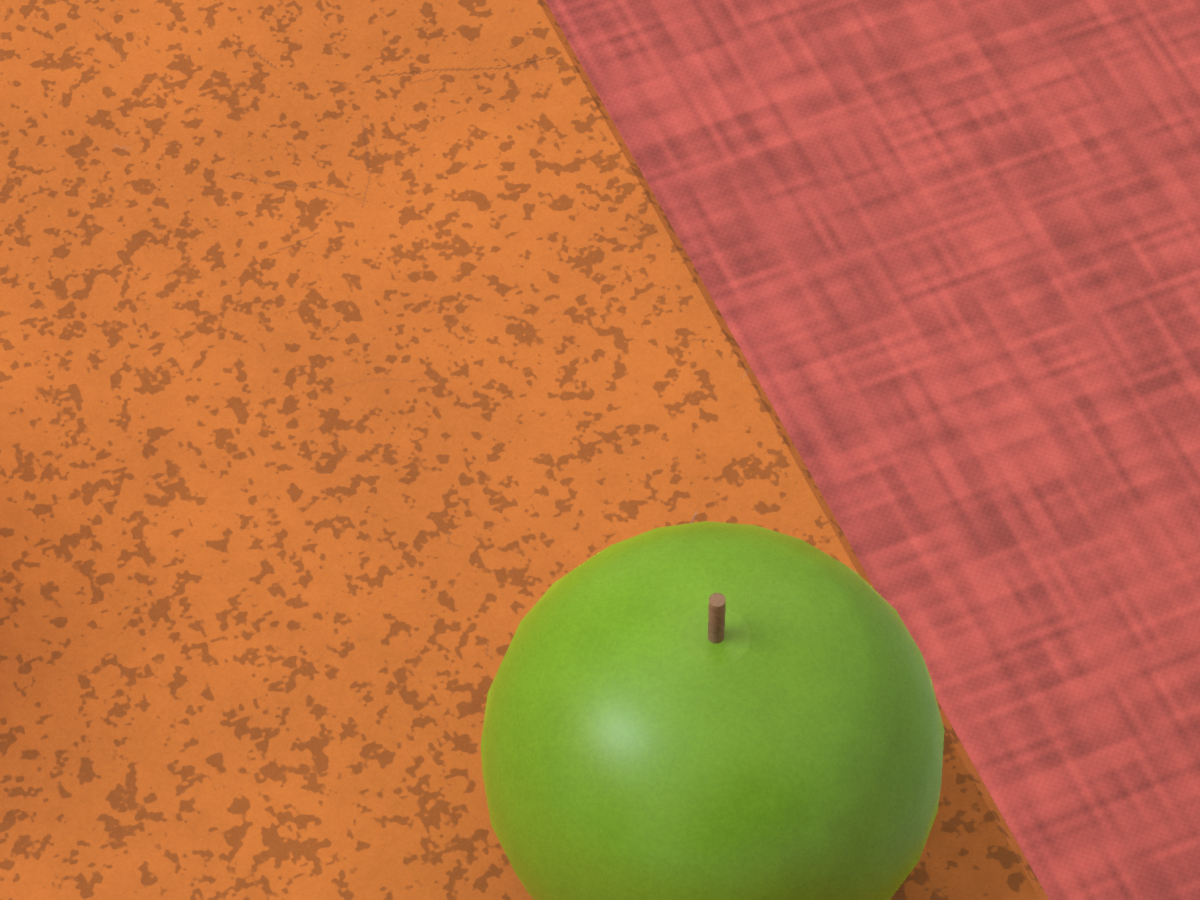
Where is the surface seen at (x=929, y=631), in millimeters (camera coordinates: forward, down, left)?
(1432, 64, -117)

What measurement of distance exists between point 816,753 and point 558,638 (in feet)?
0.146

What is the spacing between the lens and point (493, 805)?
62.8 cm

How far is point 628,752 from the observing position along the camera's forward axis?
1.987 ft

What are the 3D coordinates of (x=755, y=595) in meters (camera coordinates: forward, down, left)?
(0.617, 0.022, -0.024)

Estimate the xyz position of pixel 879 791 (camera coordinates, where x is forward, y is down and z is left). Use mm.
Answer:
(612, 52, -42)

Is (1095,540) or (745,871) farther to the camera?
(1095,540)

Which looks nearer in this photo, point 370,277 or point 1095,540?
point 370,277

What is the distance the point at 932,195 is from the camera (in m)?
1.547

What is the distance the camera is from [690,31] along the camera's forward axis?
159.6cm

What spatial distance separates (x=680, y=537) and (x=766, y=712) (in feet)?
0.121

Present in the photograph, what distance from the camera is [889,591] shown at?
1442 millimetres

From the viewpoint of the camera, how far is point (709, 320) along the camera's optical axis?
2.396 ft

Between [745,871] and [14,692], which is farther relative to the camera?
[14,692]

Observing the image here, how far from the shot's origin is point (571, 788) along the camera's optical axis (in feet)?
2.001

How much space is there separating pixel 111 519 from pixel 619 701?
0.440 ft

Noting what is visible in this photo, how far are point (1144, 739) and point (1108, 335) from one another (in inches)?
6.93

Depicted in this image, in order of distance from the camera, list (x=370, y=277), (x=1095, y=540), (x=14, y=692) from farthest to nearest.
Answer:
(x=1095, y=540), (x=370, y=277), (x=14, y=692)

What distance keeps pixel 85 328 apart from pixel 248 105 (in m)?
0.059

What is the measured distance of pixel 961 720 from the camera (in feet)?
4.628

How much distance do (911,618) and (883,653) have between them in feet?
2.687

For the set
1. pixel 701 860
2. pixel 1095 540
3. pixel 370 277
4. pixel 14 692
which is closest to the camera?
pixel 701 860

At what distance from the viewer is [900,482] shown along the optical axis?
1.470 m
